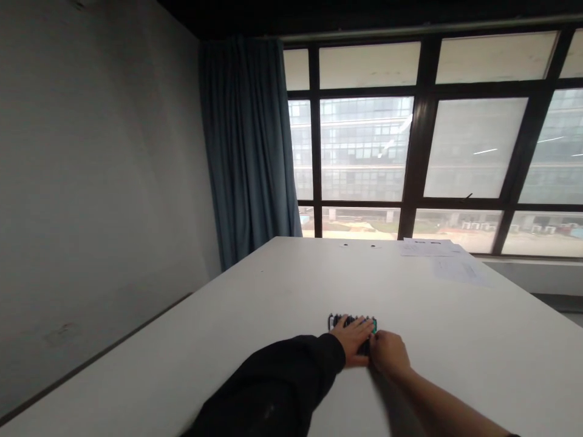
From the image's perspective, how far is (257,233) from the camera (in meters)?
1.785

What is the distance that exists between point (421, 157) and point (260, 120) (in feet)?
4.330

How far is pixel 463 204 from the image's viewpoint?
1331 mm

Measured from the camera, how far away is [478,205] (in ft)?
4.266

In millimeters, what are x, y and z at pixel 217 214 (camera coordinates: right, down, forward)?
(-586, -51, 1779)

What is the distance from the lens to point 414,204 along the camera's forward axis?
4.705 ft

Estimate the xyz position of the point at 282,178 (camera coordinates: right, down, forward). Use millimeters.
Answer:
(-62, -435, 1598)

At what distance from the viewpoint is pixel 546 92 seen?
0.911 m

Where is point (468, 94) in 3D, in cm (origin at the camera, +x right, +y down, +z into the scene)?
(127.2, -121.3, 111.3)

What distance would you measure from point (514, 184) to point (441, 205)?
0.581 metres

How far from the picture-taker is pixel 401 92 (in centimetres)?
131.0

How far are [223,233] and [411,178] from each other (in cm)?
172.2

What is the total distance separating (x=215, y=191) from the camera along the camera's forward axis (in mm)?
1749

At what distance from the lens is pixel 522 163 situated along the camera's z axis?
1061 millimetres

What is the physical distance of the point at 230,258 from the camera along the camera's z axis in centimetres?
188.5
